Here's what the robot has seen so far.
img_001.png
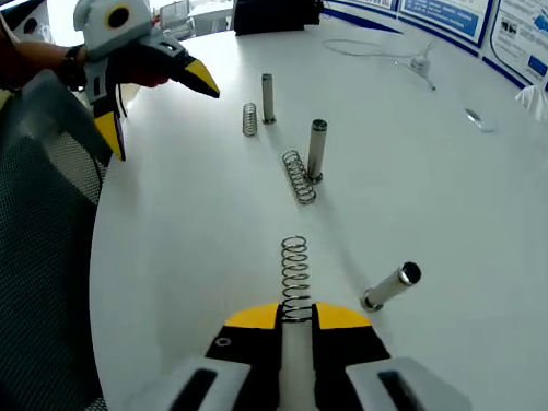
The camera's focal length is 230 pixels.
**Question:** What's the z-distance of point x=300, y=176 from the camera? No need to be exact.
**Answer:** 8 inches

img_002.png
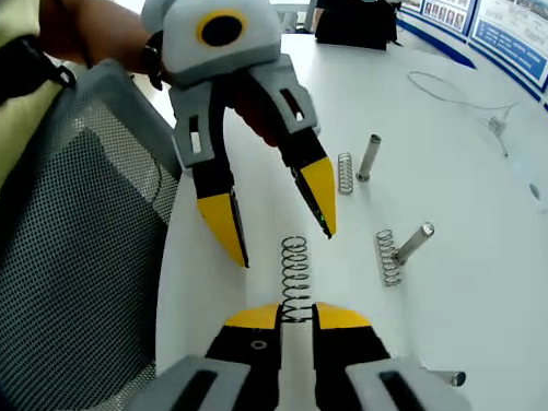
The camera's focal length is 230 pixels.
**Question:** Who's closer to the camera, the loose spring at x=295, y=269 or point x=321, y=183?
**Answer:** point x=321, y=183

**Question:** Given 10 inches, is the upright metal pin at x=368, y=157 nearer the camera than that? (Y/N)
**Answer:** Y

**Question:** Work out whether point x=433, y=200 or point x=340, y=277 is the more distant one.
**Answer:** point x=433, y=200

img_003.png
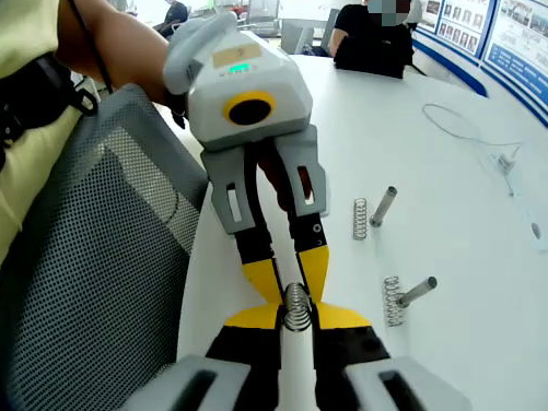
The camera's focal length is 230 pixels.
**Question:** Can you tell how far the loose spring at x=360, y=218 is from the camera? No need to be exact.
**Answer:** 10 inches

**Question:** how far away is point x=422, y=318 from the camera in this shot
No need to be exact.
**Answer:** 7 inches

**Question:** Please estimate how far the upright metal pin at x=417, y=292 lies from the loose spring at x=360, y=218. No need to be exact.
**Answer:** 5 inches

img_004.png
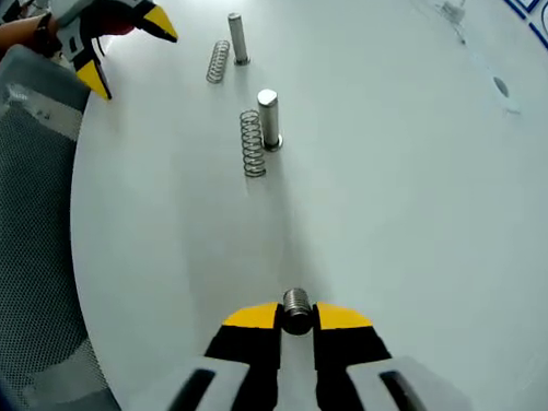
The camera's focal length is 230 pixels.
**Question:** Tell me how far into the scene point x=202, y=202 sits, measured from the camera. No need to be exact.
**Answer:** 7 inches

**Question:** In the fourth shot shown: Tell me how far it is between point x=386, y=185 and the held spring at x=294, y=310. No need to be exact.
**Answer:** 5 inches

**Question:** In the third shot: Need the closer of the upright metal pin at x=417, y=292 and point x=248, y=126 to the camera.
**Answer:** point x=248, y=126

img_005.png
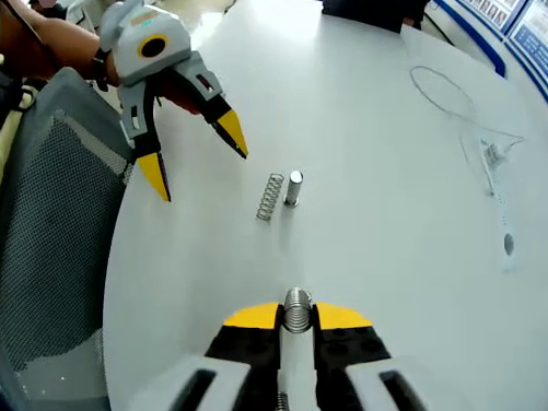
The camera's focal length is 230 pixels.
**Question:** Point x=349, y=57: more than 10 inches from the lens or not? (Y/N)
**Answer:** Y

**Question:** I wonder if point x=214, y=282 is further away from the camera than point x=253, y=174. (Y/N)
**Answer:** N

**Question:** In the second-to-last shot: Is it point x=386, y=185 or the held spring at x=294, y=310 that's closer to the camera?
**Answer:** the held spring at x=294, y=310

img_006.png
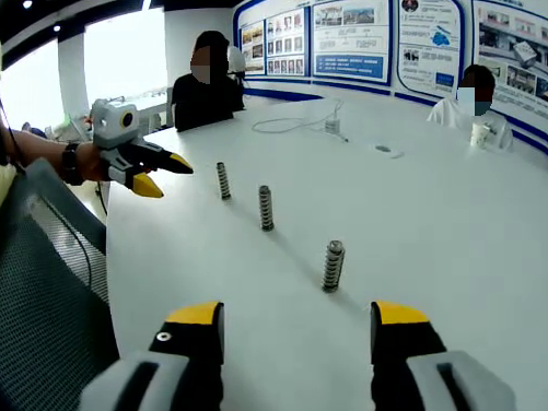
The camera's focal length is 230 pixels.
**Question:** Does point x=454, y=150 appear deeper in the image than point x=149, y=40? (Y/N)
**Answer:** N

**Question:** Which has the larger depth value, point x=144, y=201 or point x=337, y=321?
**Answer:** point x=144, y=201

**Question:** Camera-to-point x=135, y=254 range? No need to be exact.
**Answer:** 10 inches

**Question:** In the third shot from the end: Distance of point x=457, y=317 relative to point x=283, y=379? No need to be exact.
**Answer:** 6 inches

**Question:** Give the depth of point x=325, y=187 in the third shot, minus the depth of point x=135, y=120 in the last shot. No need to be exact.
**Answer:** -6 inches

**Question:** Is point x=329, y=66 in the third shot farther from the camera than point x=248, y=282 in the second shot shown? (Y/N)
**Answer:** Y

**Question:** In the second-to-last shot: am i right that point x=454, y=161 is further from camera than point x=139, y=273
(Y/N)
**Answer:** Y

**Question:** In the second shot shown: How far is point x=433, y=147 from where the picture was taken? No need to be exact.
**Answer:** 11 inches

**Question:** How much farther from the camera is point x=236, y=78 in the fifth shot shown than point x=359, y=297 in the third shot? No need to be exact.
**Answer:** 5 inches

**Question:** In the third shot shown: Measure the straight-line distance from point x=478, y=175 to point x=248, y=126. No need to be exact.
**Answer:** 17 inches

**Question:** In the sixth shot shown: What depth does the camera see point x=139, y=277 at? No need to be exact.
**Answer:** 9 inches

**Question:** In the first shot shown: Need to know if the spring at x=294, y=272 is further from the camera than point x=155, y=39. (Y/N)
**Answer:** N

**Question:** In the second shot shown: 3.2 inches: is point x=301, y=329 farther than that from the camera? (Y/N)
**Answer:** Y

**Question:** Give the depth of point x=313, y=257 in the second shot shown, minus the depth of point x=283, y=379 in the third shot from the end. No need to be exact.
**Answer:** 2 inches

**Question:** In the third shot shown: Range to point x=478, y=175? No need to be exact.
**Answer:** 12 inches

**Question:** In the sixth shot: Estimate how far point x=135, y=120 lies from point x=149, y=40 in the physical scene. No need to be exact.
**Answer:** 175 inches

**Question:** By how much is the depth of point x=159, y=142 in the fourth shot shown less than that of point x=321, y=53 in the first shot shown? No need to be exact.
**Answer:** 10 inches

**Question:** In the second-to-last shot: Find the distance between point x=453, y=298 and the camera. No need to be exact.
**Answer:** 8 inches

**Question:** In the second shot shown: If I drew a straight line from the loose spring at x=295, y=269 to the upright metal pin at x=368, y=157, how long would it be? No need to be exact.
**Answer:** 5 inches

